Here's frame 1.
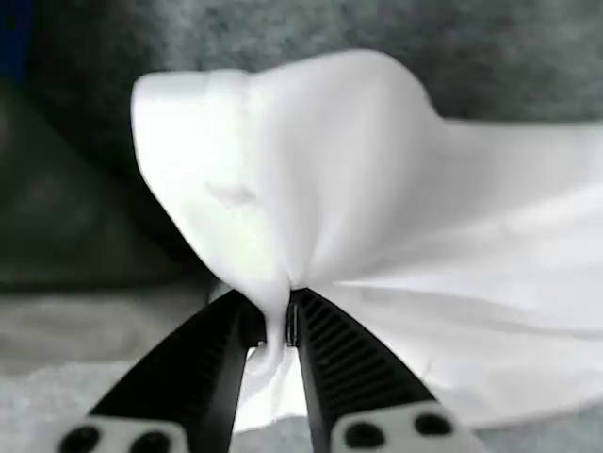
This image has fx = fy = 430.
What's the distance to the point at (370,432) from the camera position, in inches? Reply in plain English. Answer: The scene depth at the point at (370,432) is 3.0 inches.
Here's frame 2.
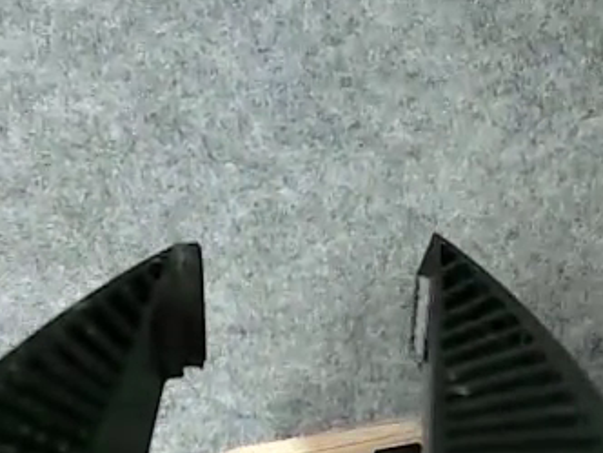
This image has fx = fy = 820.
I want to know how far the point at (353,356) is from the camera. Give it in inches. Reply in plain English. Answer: From the lens, the point at (353,356) is about 9.9 inches away.
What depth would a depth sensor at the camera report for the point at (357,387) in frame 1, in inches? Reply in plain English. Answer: In camera coordinates, the point at (357,387) in frame 1 has a depth of 3.5 inches.
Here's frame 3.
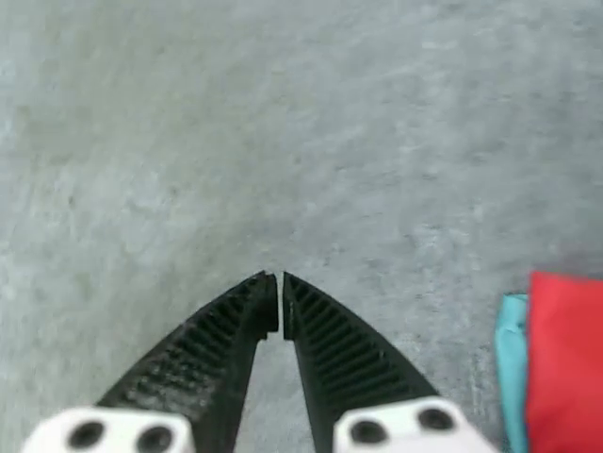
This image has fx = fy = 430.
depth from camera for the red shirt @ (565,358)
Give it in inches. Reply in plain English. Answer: The estimated depth of the red shirt @ (565,358) from the camera is 10.0 inches.
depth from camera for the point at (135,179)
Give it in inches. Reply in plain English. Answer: The point at (135,179) has a depth from the camera of 12.8 inches.
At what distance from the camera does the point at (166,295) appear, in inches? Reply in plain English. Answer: The camera sees the point at (166,295) at a depth of 12.6 inches.
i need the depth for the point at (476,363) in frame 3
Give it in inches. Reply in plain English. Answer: Looking through the camera, the point at (476,363) in frame 3 is about 11.3 inches away.
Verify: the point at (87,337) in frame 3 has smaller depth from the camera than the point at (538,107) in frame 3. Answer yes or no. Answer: No.
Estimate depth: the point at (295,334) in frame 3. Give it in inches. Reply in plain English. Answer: The camera sees the point at (295,334) in frame 3 at a depth of 4.5 inches.
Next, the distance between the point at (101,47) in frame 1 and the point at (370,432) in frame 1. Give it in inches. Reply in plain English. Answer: Going straight from the point at (101,47) in frame 1 to the point at (370,432) in frame 1 covers 3.6 inches.
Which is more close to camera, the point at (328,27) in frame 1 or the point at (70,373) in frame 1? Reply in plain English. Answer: The nearer to the camera, of the point at (328,27) in frame 1 and the point at (70,373) in frame 1, is the point at (328,27) in frame 1.
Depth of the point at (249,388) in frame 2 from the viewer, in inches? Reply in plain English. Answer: The estimated depth of the point at (249,388) in frame 2 from the camera is 10.1 inches.
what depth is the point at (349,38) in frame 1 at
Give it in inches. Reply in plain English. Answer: The point at (349,38) in frame 1 is at a depth of 3.6 inches.
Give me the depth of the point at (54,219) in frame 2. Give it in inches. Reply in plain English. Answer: From where the picture was taken, the point at (54,219) in frame 2 is about 9.6 inches away.
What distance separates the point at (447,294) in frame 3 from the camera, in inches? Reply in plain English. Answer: From where the picture was taken, the point at (447,294) in frame 3 is about 11.5 inches away.
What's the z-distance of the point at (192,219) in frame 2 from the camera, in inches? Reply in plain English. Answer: From the lens, the point at (192,219) in frame 2 is about 9.5 inches away.
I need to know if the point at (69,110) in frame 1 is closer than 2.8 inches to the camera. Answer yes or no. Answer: No.
